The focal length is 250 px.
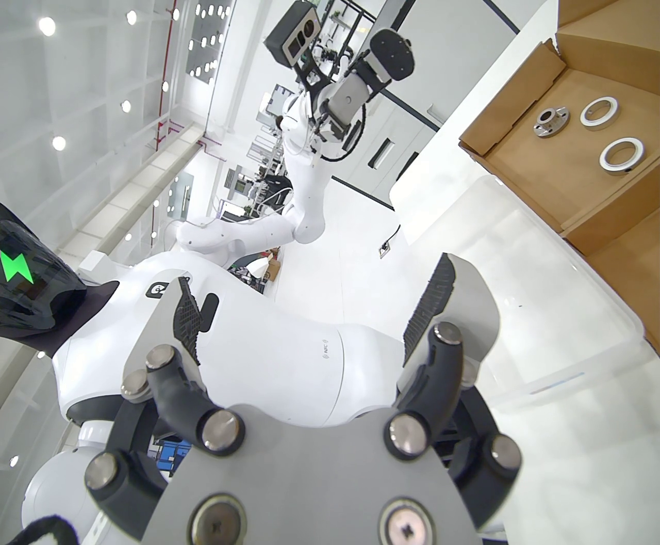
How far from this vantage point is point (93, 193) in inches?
163.21

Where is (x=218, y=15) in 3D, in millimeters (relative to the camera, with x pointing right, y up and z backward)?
(-1619, 4236, -3939)

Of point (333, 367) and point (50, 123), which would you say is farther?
point (50, 123)

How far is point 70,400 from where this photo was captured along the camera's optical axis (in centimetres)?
30.7

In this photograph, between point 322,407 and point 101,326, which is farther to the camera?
point 322,407

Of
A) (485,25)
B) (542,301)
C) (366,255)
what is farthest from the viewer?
(366,255)

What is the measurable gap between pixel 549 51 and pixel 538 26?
19.6 centimetres

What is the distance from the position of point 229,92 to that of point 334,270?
388.8cm

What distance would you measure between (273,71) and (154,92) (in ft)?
7.859

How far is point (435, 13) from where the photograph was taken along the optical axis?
0.670 m

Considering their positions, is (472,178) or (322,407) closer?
(322,407)

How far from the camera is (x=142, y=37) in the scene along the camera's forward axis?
384.7cm

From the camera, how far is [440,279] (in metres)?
0.091

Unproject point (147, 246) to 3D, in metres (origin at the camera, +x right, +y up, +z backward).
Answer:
(-3.739, 0.389, -5.499)

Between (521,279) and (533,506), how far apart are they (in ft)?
0.956

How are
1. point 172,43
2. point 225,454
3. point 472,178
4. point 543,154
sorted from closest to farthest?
point 225,454 < point 543,154 < point 472,178 < point 172,43

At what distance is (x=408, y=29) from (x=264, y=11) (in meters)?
4.700

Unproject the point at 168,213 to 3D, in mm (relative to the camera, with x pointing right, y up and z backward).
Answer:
(-3348, 1152, -5637)

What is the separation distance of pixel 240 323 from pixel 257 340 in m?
0.041

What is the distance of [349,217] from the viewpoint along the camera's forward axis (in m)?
3.290

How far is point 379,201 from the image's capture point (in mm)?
1042

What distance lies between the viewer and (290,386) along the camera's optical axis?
1.350 feet

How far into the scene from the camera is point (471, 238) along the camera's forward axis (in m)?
0.474
